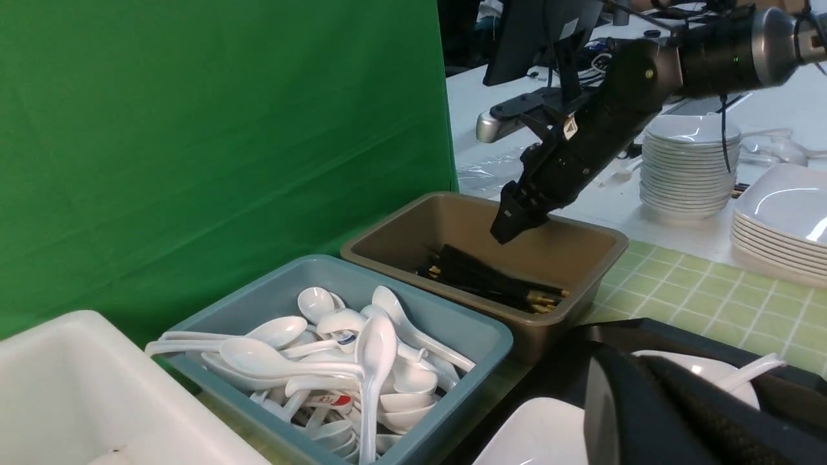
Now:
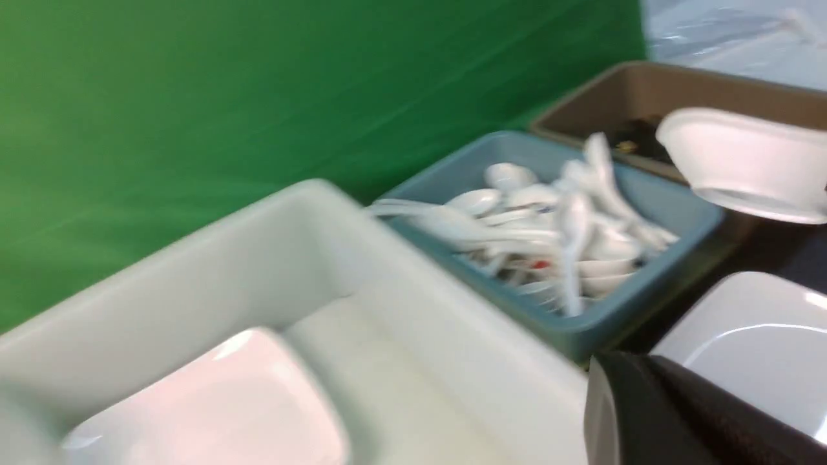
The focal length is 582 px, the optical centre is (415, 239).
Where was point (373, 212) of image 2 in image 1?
[158, 348]
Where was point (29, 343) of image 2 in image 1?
out of view
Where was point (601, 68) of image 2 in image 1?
[410, 197]
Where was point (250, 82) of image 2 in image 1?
out of view
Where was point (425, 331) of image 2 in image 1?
out of view
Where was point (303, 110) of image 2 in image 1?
[77, 233]
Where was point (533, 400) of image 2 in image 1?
out of view
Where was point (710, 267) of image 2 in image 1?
[508, 393]
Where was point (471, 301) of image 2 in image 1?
[251, 455]
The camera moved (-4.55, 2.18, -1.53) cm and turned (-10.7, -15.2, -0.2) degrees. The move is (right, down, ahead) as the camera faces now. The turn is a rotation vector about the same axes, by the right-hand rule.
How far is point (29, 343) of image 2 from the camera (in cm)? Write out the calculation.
Match in image 1: out of view, so can't triangulate
Estimated depth ≈ 54.3 cm
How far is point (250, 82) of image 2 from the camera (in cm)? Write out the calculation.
Match in image 1: out of view, so can't triangulate
Estimated depth ≈ 58.4 cm
